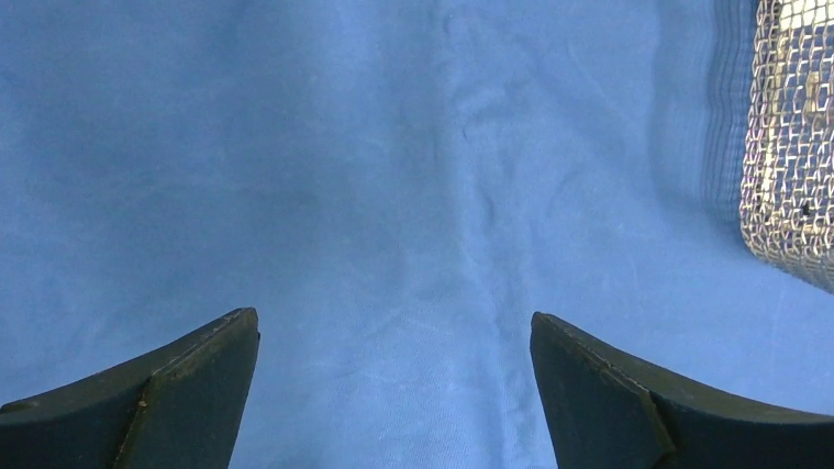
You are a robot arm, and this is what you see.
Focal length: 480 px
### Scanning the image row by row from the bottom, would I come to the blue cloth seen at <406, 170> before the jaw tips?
no

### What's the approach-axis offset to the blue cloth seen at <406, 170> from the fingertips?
approx. 8.0 centimetres

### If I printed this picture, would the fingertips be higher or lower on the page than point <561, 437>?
higher

